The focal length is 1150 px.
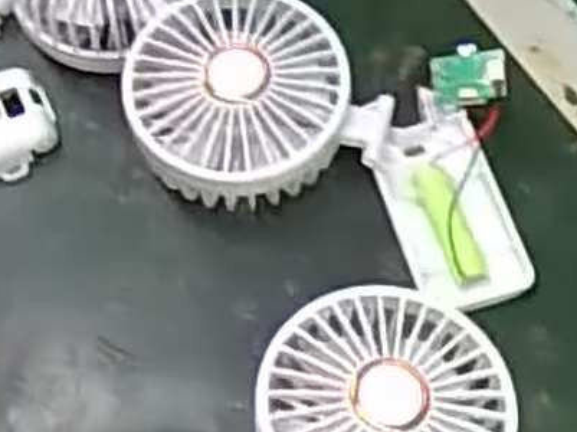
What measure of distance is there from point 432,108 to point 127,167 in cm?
12.9

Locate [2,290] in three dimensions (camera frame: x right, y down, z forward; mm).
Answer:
(-115, 30, 463)

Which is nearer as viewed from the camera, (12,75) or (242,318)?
(242,318)

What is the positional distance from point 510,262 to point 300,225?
85 millimetres

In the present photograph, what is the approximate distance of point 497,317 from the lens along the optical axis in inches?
17.54

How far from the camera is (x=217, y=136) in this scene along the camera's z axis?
46.0 cm

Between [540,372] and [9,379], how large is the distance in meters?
0.205

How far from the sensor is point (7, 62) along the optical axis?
19.72 inches

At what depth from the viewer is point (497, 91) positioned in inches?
18.56

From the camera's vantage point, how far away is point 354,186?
47.0 cm

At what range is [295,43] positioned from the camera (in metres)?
0.463

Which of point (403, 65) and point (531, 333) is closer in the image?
point (531, 333)

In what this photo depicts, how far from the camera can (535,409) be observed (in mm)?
433

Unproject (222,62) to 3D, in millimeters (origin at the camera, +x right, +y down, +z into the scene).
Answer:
(-26, -60, 452)

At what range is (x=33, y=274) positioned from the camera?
46.6cm

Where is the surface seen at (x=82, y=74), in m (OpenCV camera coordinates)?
(-0.089, -0.061, 0.497)

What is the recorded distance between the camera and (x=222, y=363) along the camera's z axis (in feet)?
1.454

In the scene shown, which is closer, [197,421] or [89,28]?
[197,421]

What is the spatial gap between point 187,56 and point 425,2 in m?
0.121

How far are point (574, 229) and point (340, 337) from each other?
118 millimetres

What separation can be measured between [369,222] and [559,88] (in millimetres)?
107
